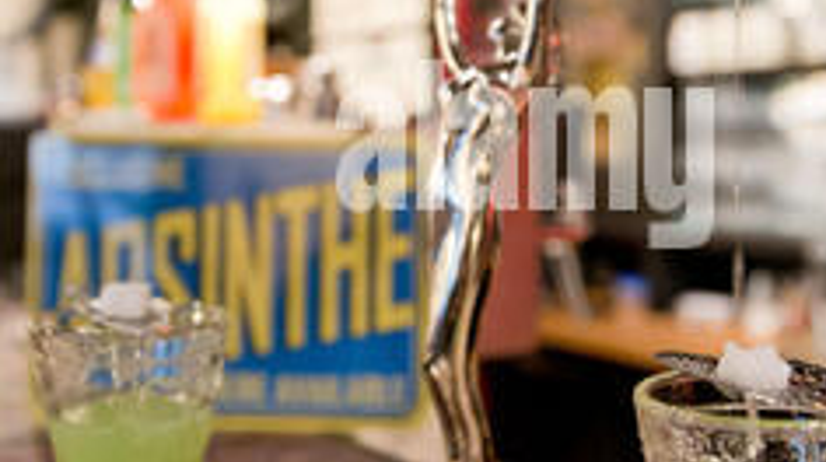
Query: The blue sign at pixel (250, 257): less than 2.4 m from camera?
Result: Yes.
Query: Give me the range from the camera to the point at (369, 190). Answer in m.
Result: About 1.073 m.
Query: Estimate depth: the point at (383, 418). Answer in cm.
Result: About 105.5 cm.
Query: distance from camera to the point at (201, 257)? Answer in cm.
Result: About 106.3 cm.
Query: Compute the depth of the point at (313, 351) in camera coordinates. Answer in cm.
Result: About 105.7 cm.
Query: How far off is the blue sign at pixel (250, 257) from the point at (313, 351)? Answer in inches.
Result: About 2.9 in.
